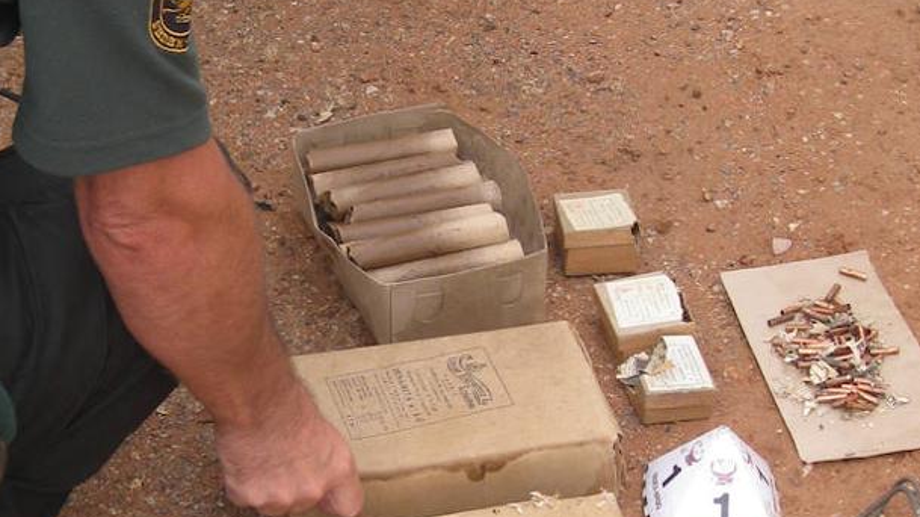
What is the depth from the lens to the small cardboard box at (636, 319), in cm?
249.4
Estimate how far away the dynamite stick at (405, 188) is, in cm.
258.6
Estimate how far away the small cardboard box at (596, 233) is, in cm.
259.8
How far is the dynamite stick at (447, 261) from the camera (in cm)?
242.6
